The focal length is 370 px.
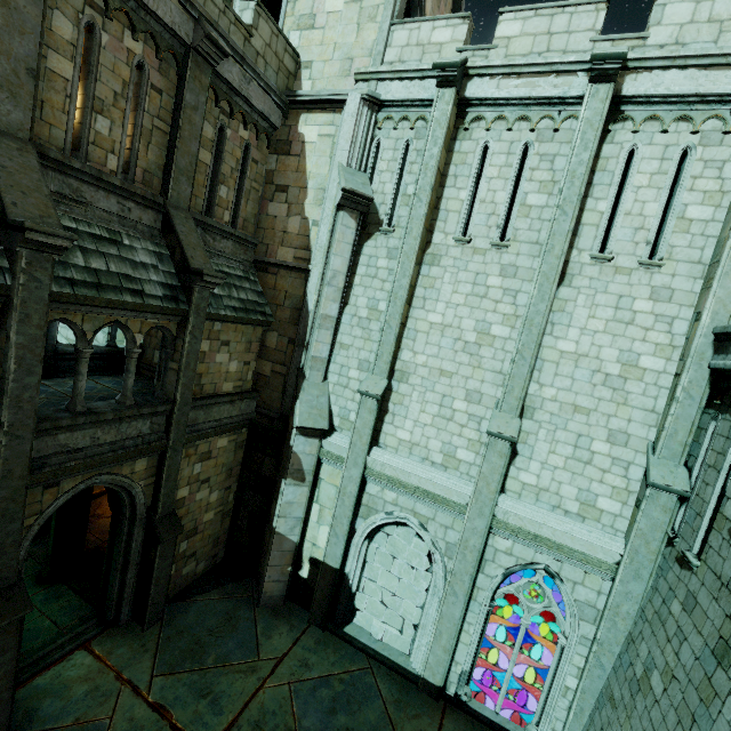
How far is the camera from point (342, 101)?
34.2 feet

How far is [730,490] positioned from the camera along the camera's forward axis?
5.98 metres

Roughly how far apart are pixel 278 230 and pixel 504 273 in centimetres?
699

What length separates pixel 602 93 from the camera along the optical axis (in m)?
7.83

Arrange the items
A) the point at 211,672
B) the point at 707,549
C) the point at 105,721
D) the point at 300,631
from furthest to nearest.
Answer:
the point at 300,631, the point at 211,672, the point at 105,721, the point at 707,549

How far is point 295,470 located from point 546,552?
21.7 feet

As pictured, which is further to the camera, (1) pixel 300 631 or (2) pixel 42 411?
(1) pixel 300 631

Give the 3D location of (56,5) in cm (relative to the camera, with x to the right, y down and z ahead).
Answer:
(-527, -615, 623)

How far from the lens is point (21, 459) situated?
6168 mm

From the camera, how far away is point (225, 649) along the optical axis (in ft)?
30.8

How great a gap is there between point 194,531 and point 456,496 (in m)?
7.57

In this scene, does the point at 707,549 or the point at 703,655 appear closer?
the point at 703,655

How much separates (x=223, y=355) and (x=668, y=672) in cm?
1122

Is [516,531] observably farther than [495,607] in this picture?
No

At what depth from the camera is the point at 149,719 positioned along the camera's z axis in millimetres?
7562

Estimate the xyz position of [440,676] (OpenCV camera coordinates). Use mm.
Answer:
(1893, 7877, 9250)

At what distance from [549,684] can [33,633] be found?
491 inches

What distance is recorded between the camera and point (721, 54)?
721 cm

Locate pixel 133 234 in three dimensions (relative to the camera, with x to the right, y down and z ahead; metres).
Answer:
(-5.10, -2.87, 8.02)

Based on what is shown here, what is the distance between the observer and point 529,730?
882 centimetres

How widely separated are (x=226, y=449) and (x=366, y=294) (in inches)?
245

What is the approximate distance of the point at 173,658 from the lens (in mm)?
8867

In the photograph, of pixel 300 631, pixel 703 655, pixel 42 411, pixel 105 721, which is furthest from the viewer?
pixel 300 631
